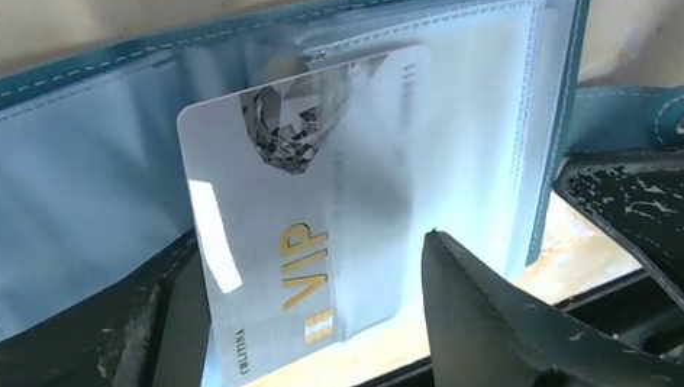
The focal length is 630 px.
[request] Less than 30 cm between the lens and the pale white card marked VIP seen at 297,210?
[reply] Yes.
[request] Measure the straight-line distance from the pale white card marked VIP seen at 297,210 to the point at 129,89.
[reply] Roughly 4.4 cm.
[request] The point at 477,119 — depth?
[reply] Roughly 14.8 cm.
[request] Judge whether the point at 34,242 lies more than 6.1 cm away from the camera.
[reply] Yes.
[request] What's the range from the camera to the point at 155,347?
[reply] Roughly 9.7 cm.
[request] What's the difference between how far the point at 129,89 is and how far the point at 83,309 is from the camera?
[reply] Roughly 2.3 cm.
